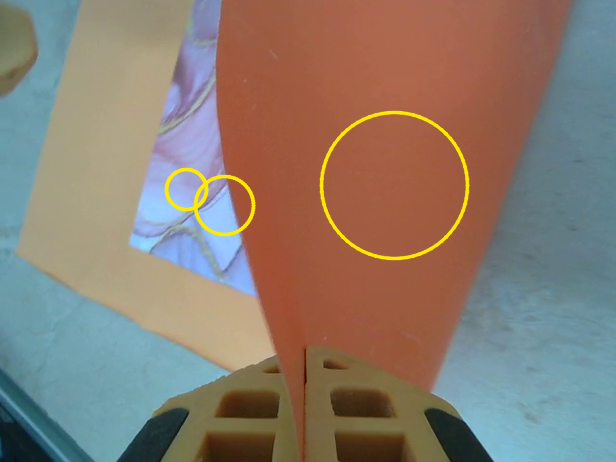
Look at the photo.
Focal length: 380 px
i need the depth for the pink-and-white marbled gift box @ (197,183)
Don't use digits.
Eighteen centimetres.
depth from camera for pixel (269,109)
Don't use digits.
Seventeen centimetres.
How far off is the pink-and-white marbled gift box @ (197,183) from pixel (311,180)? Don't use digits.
Six centimetres.
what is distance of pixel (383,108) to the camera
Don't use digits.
Eighteen centimetres.
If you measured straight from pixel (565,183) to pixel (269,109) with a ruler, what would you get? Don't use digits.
Fourteen centimetres.
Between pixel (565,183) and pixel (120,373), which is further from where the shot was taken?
Pixel (120,373).
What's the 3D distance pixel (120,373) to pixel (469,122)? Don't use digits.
Twenty-nine centimetres.
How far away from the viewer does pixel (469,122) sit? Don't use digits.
Eighteen centimetres.
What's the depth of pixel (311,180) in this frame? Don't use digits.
Seventeen centimetres.
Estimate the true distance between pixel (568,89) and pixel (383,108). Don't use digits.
Nine centimetres.
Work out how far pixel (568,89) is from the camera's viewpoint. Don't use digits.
Eighteen centimetres.
